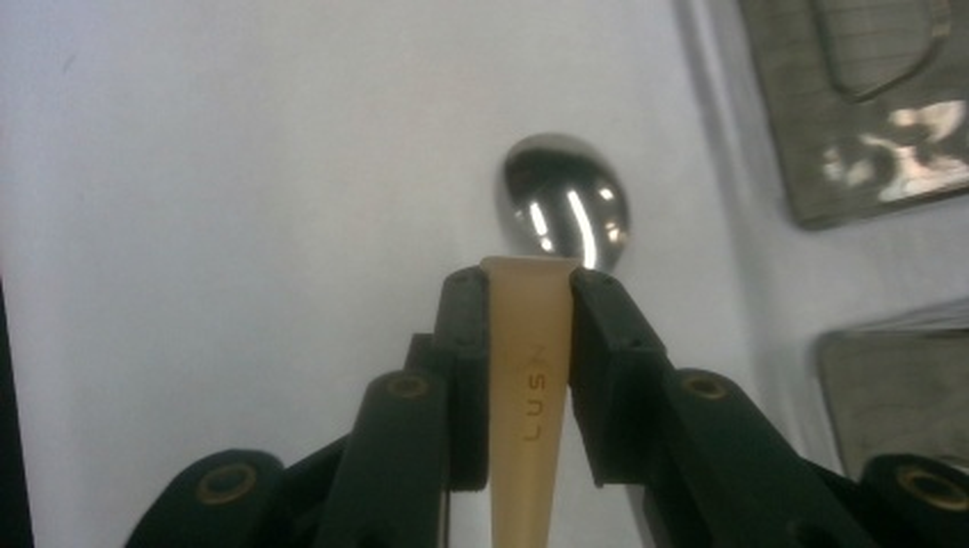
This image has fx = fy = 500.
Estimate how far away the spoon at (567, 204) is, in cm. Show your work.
True size: about 4.3 cm
Edges: (505, 191), (630, 218)
Apparent size = sqrt((630 - 505)^2 + (218 - 191)^2) = 128 px
Depth = focal length * true size / apparent size = 500 * 4.3 / 128 = 16.8 cm
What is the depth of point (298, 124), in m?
0.15
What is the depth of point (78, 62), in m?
0.14
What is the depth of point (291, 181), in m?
0.15
